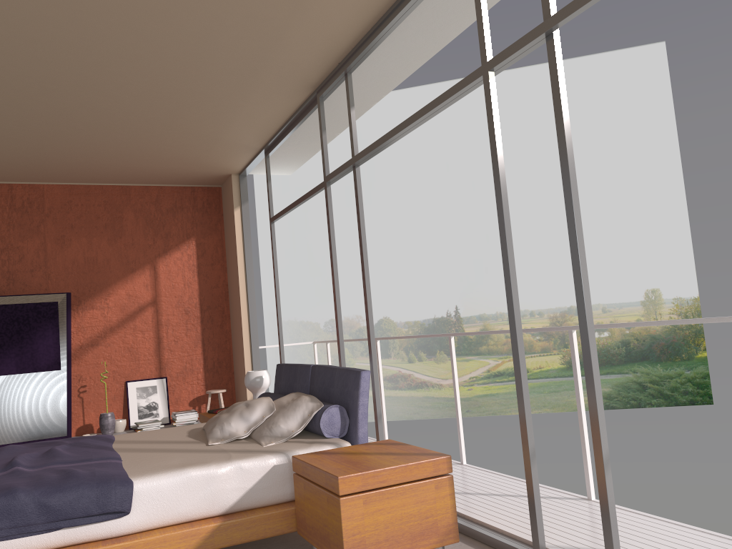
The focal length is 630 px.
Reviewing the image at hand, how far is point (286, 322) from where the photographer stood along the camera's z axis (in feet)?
83.1

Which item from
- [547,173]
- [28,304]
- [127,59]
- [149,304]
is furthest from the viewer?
[547,173]

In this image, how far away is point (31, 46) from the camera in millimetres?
4059

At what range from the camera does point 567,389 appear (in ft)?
73.7

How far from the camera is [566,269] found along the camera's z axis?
22733 millimetres

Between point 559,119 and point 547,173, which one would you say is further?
point 547,173

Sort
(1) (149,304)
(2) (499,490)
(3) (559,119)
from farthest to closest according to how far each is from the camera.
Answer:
1. (1) (149,304)
2. (2) (499,490)
3. (3) (559,119)

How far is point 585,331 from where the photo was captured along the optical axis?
2.64 m

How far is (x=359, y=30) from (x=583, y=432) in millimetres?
2917

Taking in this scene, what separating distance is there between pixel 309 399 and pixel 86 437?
66.7 inches

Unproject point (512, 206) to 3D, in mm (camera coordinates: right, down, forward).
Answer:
(5410, -2488, 23347)

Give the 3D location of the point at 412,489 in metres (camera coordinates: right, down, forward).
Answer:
(0.20, 0.95, 2.80)

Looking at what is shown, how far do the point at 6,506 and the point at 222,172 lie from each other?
17.2 ft

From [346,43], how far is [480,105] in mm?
20553

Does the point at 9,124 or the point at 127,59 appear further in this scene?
the point at 9,124

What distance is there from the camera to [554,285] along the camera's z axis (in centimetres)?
2281

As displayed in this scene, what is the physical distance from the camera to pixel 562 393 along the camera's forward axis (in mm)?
22508

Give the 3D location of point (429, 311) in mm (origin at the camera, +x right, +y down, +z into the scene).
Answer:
(2385, 1388, 23903)

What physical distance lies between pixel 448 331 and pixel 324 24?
2020 cm

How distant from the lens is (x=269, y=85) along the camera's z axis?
16.5 feet

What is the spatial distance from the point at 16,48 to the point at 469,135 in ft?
69.3

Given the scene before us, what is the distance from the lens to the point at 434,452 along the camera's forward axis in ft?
9.85

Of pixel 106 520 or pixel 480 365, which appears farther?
pixel 480 365
